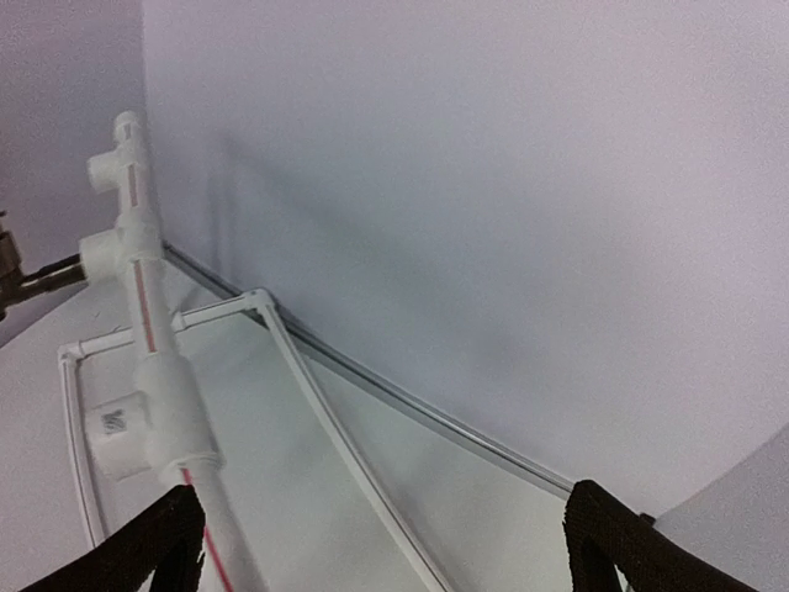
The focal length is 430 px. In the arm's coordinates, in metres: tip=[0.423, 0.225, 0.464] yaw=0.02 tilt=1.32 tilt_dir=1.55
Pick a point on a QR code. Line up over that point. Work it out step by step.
QR code: pixel (114, 422)
Where the gripper would land: below the image
Gap right in the image: about -0.116 m
Gap up in the image: about 0.047 m
Image right, in the arm's axes = (cos(yaw), sin(yaw)) = (cos(0.02), sin(0.02)) = (1.000, 0.020)
Image up, in the arm's axes = (-sin(yaw), cos(yaw)) = (-0.020, 1.000)
Move = gap right * image right + gap up * image up = -0.116 * (1.000, 0.020) + 0.047 * (-0.020, 1.000) = (-0.117, 0.045) m
Goal = tip + move = (0.423, 0.225) + (-0.117, 0.045) = (0.306, 0.270) m
Length of the move = sqrt((-0.117)^2 + 0.045^2) = 0.125 m
Lined up to begin with (within 0.02 m)? 0.125 >= 0.02, so no
